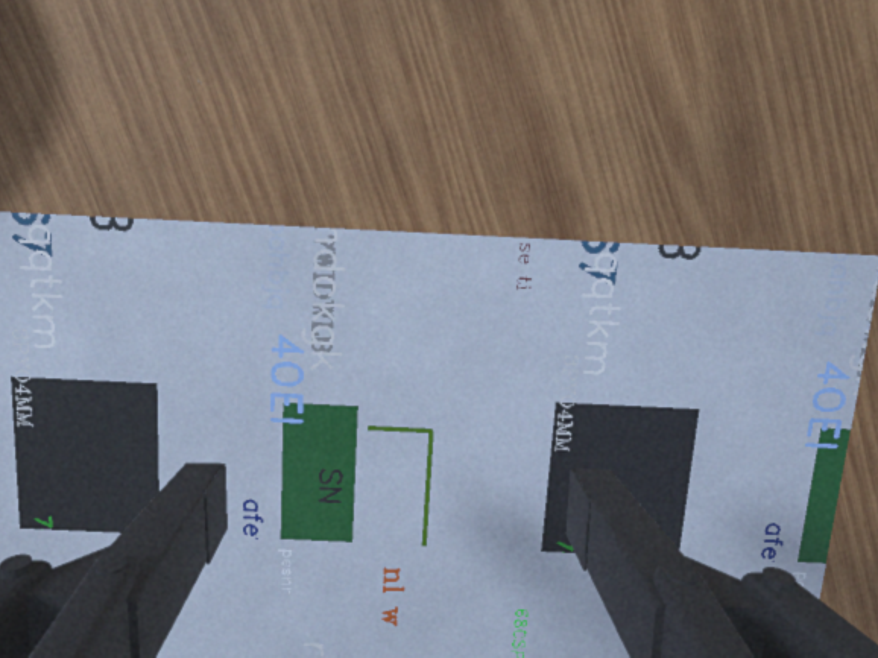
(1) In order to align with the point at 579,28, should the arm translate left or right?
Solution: Confirmed: right.
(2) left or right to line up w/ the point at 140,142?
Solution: Left, no doubt.
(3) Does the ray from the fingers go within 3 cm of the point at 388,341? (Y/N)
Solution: Y
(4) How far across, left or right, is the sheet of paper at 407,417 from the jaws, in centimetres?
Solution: Looks like 0.3 cm to the right.
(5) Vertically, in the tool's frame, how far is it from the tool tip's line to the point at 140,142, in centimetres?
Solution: Target offset 8.4 cm up.
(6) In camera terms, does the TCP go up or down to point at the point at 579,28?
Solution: I'd say up.
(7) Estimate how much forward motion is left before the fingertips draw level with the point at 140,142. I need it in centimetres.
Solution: Close to 7.0 cm.
